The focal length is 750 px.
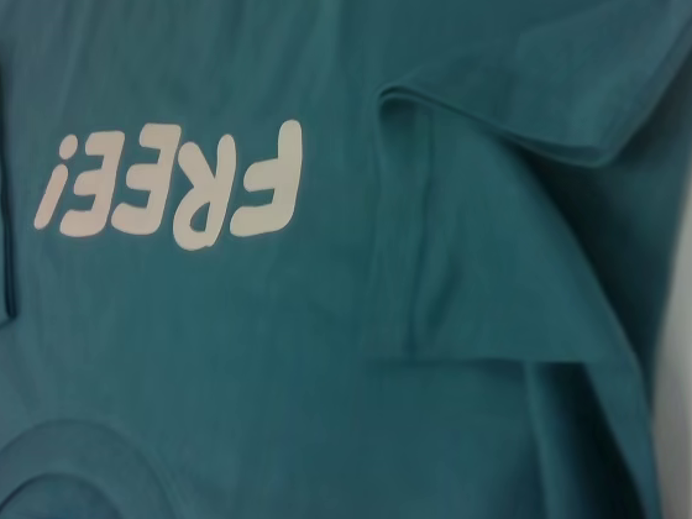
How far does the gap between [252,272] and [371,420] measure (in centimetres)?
8.3

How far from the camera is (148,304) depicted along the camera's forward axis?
1.084ft

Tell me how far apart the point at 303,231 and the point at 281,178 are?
2.8 centimetres

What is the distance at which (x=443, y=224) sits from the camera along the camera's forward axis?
0.825 feet

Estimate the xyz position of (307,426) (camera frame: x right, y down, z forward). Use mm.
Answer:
(-14, 59, 264)

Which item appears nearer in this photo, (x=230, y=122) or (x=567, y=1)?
(x=567, y=1)

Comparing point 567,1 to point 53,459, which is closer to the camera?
point 567,1

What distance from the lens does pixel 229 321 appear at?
30.0 centimetres

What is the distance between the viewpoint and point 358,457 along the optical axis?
249mm

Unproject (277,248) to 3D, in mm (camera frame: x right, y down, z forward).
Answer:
(-27, -4, 295)

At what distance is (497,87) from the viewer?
0.25 m

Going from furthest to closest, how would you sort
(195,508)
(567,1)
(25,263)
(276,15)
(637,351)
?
(25,263), (276,15), (195,508), (567,1), (637,351)

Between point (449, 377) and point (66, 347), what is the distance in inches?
7.90

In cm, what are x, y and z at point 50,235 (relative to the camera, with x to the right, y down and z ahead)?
(-15.0, -1.2, 38.7)

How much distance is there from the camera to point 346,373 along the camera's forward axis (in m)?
0.26

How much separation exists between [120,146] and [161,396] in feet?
0.43

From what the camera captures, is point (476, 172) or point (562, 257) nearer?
point (562, 257)

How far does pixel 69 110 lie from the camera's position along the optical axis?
40.6 cm

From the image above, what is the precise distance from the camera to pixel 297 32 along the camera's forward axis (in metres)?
0.32

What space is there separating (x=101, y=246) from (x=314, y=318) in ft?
0.45

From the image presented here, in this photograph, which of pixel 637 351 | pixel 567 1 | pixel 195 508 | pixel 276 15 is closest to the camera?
pixel 637 351

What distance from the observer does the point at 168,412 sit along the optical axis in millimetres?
306

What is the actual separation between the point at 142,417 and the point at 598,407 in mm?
189
